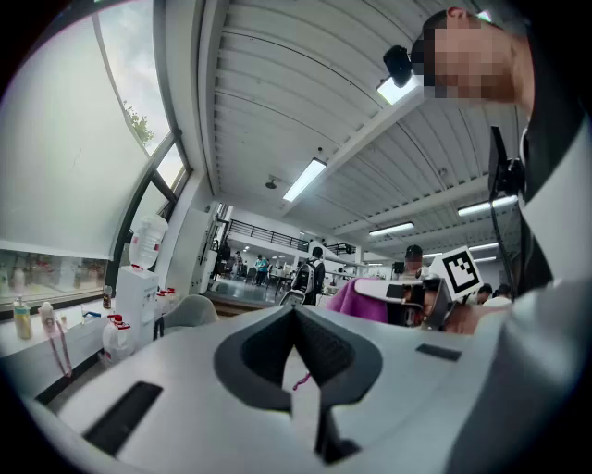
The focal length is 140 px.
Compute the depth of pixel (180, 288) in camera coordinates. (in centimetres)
179.4 centimetres
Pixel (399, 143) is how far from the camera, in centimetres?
135.6 centimetres
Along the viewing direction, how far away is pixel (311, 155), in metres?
1.960 metres
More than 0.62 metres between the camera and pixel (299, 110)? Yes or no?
yes
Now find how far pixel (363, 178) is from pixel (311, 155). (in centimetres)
99.3 centimetres
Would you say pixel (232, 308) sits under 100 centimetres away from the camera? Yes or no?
no
